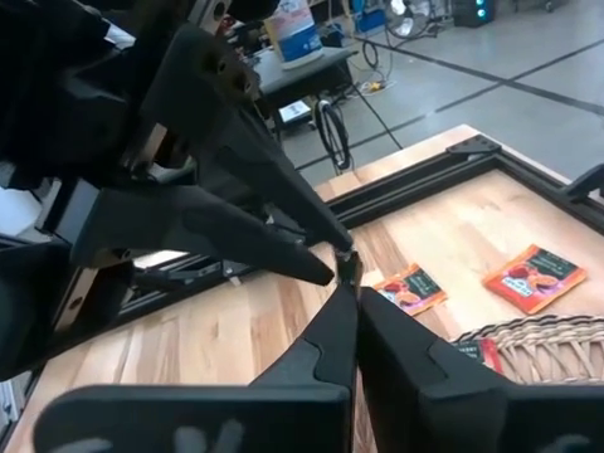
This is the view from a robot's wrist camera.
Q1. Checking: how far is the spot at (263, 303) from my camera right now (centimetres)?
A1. Its depth is about 52.7 cm.

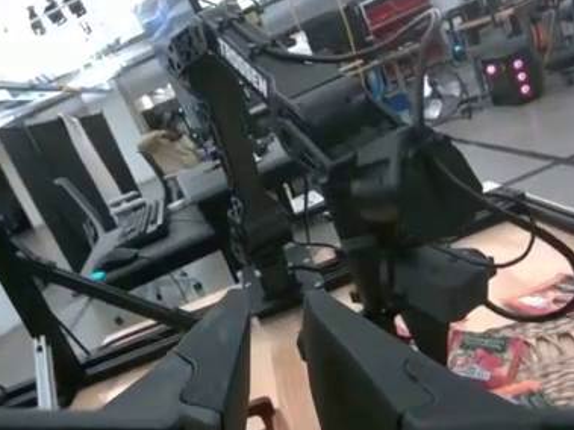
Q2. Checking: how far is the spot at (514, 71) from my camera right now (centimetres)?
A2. Its depth is about 449.3 cm.

